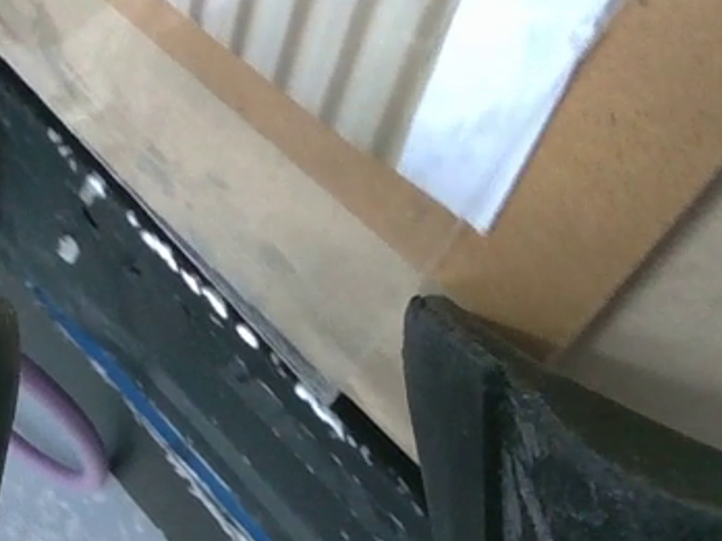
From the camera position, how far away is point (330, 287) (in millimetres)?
165

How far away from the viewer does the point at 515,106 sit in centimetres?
11.9

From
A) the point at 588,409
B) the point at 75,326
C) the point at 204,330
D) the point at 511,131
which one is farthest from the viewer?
the point at 75,326

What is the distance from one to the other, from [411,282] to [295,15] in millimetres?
47

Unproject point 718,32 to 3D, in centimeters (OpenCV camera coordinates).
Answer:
(3.6, -2.5, 9.8)

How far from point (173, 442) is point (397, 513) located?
0.258ft

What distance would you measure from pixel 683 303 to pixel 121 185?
0.129m

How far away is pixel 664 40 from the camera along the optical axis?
102 millimetres

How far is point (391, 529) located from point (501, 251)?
0.080 m

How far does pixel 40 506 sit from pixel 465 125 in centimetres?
29.8

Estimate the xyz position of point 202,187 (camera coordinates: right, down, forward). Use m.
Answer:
(-0.032, -0.017, 0.177)

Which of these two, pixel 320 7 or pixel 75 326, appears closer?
pixel 320 7

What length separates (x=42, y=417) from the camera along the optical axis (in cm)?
29.4

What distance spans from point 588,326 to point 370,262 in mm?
39

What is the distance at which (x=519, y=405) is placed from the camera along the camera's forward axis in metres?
0.101

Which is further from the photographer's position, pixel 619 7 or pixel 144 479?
pixel 144 479

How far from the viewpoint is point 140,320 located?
22.2cm

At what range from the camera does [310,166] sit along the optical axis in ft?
0.497

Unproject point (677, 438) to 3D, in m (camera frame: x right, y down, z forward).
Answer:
(0.030, 0.016, 0.095)

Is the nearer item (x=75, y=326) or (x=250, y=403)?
(x=250, y=403)

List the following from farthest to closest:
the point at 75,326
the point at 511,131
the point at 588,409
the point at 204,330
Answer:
the point at 75,326 → the point at 204,330 → the point at 511,131 → the point at 588,409

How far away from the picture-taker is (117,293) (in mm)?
224

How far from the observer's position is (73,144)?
8.16 inches
